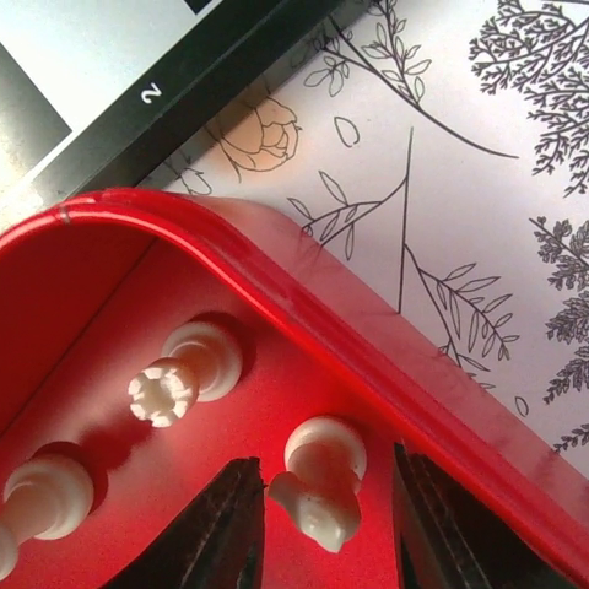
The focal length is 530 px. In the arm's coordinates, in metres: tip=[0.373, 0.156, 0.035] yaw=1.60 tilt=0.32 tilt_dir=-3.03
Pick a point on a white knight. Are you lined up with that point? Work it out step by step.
White knight: pixel (320, 485)
Spot straight below the gripper: (338, 486)
Gap right in the image ≈ -0.003 m
Gap up in the image ≈ -0.001 m
Image right, in the arm's axes = (cos(yaw), sin(yaw)) = (cos(1.60), sin(1.60)) = (-0.029, 1.000)
Image up, in the arm's axes = (-sin(yaw), cos(yaw)) = (-1.000, -0.029)
Move = gap right * image right + gap up * image up = -0.003 * (-0.029, 1.000) + (-0.001) * (-1.000, -0.029) = (0.001, -0.003) m
Target = tip + move = (0.373, 0.156) + (0.001, -0.003) = (0.374, 0.153) m
Length of the move = sqrt(0.001^2 + (-0.003)^2) = 0.003 m
Lined up (within 0.02 m)? 0.003 < 0.02, so yes
